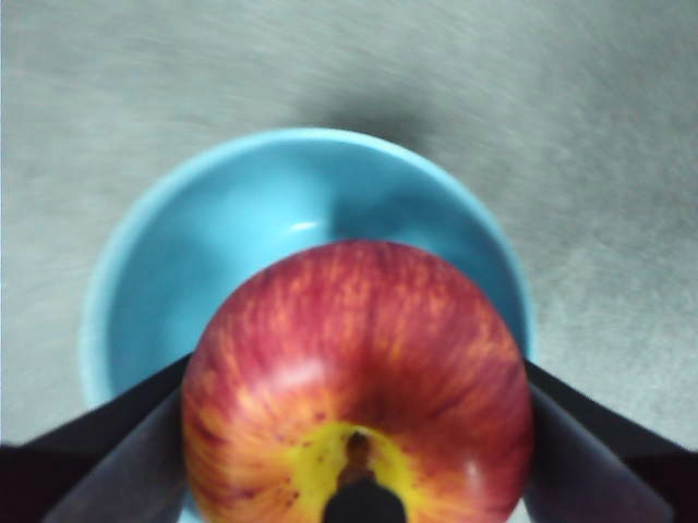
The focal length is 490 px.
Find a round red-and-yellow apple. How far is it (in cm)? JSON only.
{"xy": [366, 338], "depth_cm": 8.0}
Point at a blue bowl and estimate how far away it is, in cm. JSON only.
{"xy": [263, 196], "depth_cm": 15.8}
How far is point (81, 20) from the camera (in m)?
0.184
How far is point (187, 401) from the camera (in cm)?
9.0
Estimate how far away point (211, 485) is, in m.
0.084
